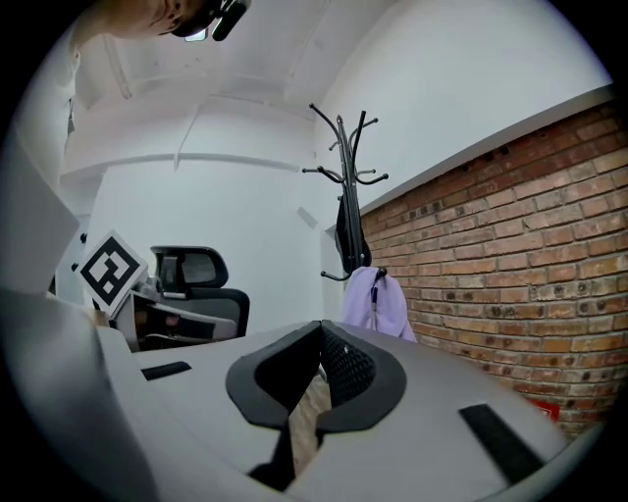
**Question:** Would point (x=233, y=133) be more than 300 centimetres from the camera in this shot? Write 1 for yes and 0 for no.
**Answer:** 0

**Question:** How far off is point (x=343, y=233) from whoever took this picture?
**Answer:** 50.0 centimetres

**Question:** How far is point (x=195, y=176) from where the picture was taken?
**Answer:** 104.6 centimetres

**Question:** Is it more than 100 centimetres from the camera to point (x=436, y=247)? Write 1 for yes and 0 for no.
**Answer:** 0

